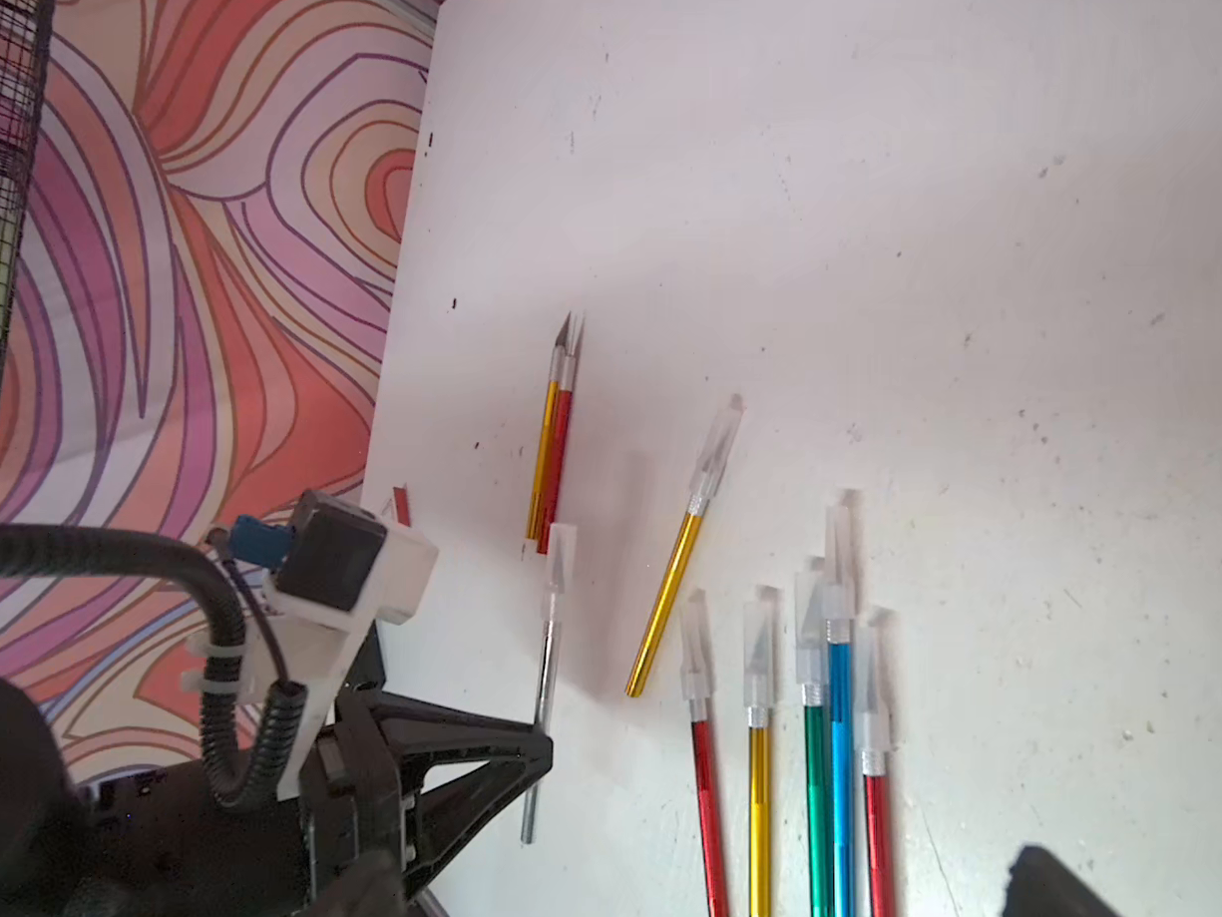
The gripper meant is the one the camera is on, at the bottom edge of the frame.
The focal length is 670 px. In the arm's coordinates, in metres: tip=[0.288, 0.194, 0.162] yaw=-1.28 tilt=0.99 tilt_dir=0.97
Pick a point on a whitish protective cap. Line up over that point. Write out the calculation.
Whitish protective cap: pixel (711, 462)
Where the gripper would land: (1062, 783)
Offset right in the picture ≈ -0.139 m
Offset up in the picture ≈ 0.122 m
Picture right, in the arm's axes = (cos(yaw), sin(yaw)) = (cos(-1.28), sin(-1.28)) = (0.287, -0.958)
Picture up, in the arm's axes = (-sin(yaw), cos(yaw)) = (0.958, 0.287)
Move = offset right × picture right + offset up × picture up = -0.139 × (0.287, -0.958) + 0.122 × (0.958, 0.287) = (0.077, 0.168) m
Goal = tip + move = (0.288, 0.194) + (0.077, 0.168) = (0.365, 0.362) m
Distance to move = √(0.077² + 0.168²) = 0.185 m
Lined up to begin with (within 0.02 m)? 0.185 ≥ 0.02, so no
